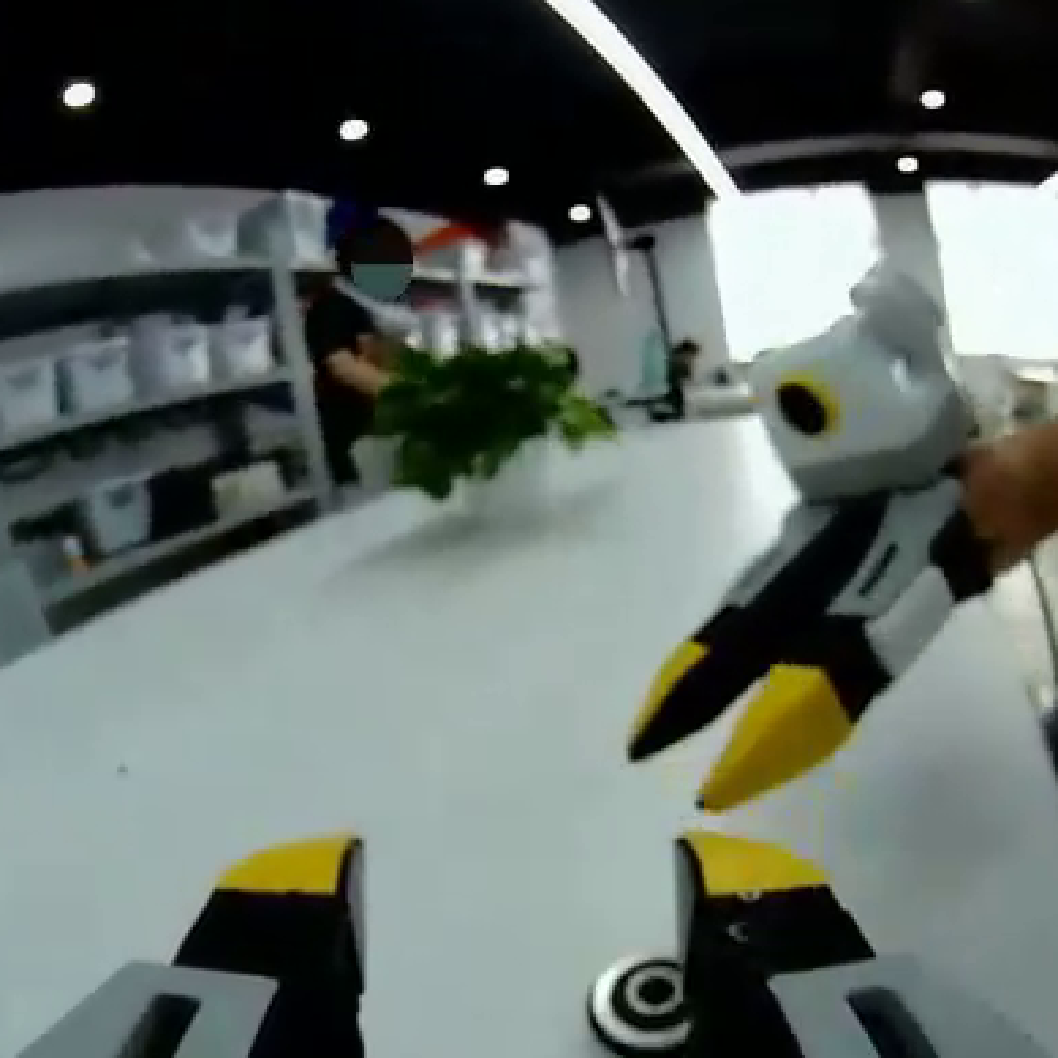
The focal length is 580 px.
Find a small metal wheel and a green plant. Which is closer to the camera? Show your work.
Small metal wheel: at (640, 1015), depth ≈ 14.1 cm
Green plant: at (461, 417), depth ≈ 77.4 cm
Compare the depths: 14.1 < 77.4
Closer: small metal wheel
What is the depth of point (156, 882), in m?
0.244
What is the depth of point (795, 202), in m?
3.941
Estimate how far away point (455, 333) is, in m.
3.603
